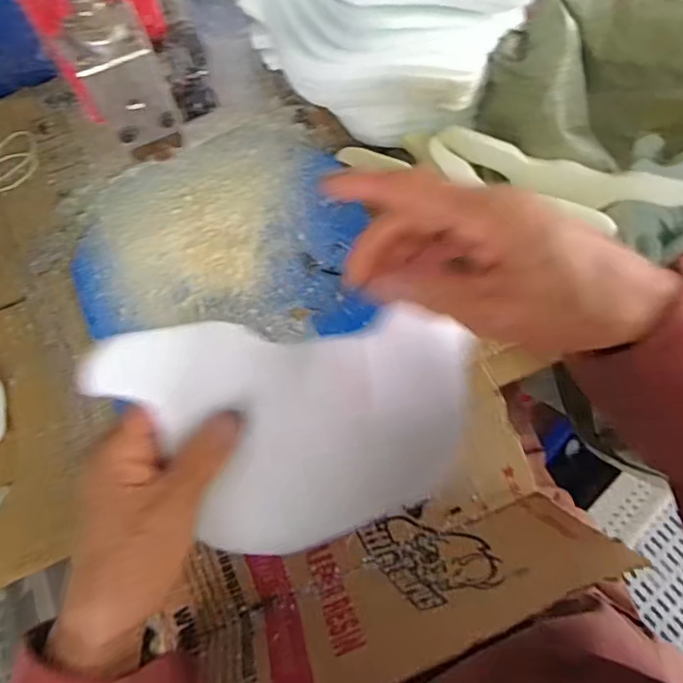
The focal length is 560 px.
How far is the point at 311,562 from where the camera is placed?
20.19 inches

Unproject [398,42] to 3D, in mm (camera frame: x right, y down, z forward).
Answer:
(47, -252, 448)

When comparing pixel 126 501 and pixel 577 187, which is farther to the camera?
pixel 577 187

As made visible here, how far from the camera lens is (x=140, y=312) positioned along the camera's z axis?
523 millimetres

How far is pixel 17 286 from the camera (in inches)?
21.22

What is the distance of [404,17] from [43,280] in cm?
42.0

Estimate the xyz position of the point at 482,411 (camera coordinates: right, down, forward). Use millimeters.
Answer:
(128, 62, 539)

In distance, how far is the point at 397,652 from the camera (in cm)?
40.6

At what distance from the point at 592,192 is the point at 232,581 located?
49.6cm

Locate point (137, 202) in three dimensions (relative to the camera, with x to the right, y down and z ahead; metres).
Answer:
(-0.214, -0.146, 0.555)

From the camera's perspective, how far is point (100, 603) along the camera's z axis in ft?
0.879

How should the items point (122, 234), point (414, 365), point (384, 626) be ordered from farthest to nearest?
point (122, 234) > point (384, 626) > point (414, 365)

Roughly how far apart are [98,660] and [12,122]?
55.7 cm

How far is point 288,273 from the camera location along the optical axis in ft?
1.782

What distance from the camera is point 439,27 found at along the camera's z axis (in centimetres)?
46.9

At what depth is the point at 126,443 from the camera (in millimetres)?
282

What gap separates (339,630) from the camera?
0.443 metres

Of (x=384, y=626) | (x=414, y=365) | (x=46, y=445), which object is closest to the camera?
(x=414, y=365)

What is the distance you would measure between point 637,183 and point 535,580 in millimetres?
371

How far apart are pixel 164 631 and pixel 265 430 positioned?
28.0 cm

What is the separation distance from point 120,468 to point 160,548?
45 millimetres

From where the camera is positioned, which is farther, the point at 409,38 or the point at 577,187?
the point at 577,187
